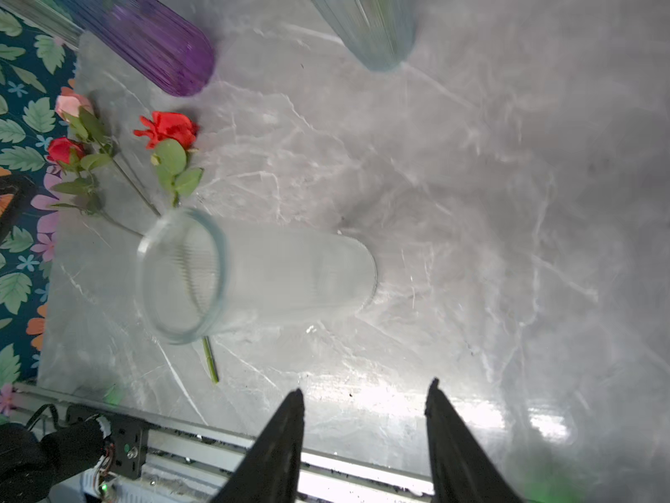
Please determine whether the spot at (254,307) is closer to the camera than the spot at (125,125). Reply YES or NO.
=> YES
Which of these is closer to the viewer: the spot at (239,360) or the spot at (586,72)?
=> the spot at (586,72)
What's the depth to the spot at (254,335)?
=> 0.382 m
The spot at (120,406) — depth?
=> 0.490 m
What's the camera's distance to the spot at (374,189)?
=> 0.322 m
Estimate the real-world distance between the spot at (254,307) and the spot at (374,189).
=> 0.198 m
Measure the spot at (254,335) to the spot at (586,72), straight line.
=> 0.446 m
